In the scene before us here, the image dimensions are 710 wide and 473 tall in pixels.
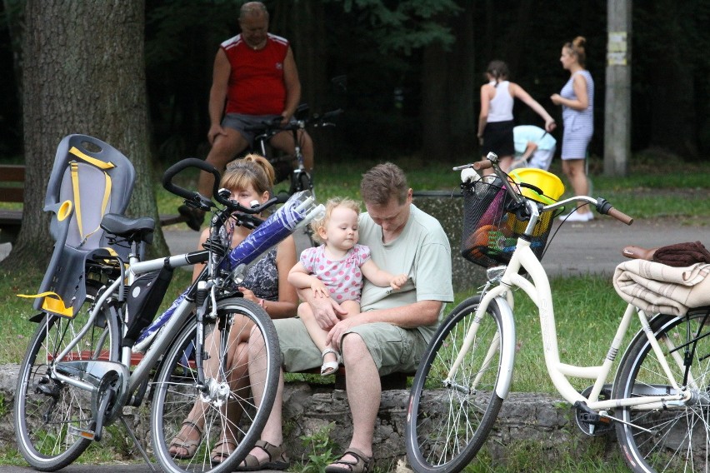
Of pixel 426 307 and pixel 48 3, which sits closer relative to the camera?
pixel 426 307

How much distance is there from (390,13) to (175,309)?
26375 millimetres

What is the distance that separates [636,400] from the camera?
8.36 metres

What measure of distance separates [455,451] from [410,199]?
1.20 meters

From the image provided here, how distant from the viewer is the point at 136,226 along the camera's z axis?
9617 mm

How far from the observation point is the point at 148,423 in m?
10.8

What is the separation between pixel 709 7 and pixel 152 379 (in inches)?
1762

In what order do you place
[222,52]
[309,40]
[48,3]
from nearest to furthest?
[48,3], [222,52], [309,40]

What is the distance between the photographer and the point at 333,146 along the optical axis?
48.8 m

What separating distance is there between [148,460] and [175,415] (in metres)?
0.45

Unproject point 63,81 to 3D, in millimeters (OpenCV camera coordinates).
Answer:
(-2026, -1081, 16219)

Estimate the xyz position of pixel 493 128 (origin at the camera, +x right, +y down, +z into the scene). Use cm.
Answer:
(164, -127, 2750)

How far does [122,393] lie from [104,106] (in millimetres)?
7056

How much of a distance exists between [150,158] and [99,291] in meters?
7.24

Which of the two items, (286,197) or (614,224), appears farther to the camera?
(614,224)

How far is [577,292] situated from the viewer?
50.5 ft

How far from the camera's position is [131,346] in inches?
384

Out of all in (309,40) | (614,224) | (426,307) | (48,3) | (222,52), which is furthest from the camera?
(309,40)

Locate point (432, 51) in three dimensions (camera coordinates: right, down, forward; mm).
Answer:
(1587, -3777, 47500)

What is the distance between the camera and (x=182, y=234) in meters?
23.9

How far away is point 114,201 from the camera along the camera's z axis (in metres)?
10.5

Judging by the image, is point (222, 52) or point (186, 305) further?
point (222, 52)

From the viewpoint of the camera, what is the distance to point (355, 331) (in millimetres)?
9508
